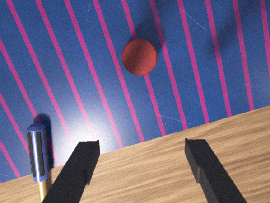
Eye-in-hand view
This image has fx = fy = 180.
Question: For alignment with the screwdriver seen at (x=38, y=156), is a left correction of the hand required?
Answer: Yes

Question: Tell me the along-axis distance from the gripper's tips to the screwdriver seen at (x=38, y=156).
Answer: 6.1 cm

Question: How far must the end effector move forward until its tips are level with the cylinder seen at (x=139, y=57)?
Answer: 5.8 cm

